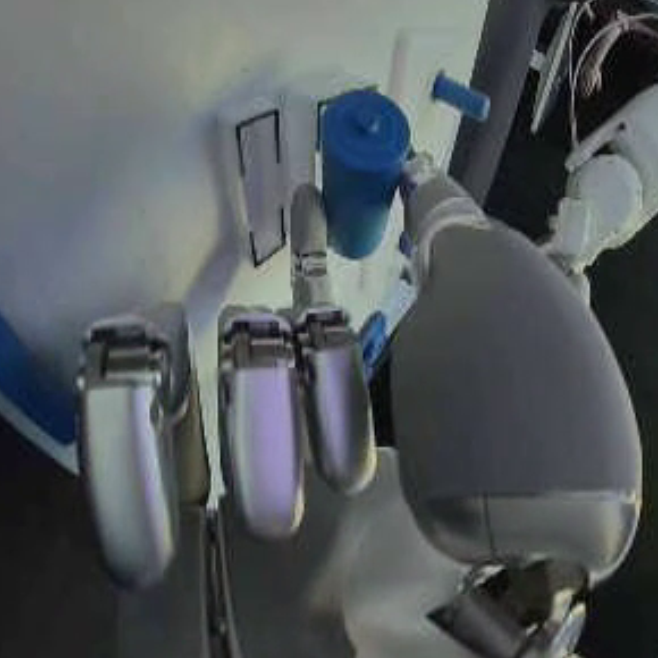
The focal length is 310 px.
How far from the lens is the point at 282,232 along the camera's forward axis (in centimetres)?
13.9

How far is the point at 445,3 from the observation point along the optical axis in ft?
0.500

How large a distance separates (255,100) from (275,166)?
0.023m

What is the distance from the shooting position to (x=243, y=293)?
0.157 metres

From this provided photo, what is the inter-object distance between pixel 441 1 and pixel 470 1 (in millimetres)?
60

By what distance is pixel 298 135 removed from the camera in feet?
0.369

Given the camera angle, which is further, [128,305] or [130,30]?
[128,305]

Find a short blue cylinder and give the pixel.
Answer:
[361,171]

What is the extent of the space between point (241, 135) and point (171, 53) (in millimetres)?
33

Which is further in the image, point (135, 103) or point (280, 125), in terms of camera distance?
point (280, 125)

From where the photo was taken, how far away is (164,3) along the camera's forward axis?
63 mm

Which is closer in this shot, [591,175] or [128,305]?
[128,305]

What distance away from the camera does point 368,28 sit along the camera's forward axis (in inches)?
4.85

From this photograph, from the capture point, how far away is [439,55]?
7.01 inches

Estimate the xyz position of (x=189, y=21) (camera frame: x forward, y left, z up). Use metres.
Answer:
(0.071, 0.047, 0.074)

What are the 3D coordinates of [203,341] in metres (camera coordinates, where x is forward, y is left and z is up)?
(0.150, 0.063, -0.006)

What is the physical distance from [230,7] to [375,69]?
94 millimetres

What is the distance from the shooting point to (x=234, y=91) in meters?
0.097
